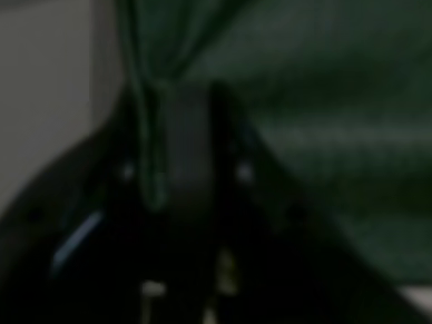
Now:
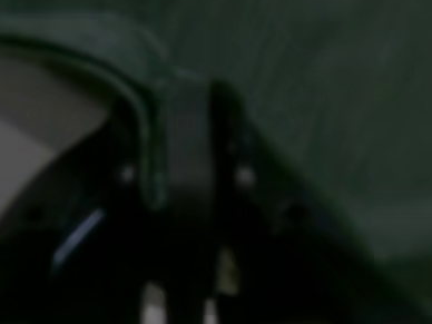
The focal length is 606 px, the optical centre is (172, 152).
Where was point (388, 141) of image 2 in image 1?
out of view
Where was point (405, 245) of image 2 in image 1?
out of view
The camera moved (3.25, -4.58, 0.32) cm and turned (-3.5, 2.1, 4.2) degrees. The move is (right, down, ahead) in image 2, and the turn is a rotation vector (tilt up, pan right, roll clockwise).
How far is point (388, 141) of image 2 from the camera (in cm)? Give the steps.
Same point in image 1: out of view, so can't triangulate
Estimated depth ≈ 18.9 cm
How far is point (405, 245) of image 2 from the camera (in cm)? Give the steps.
Same point in image 1: out of view, so can't triangulate
Estimated depth ≈ 19.6 cm
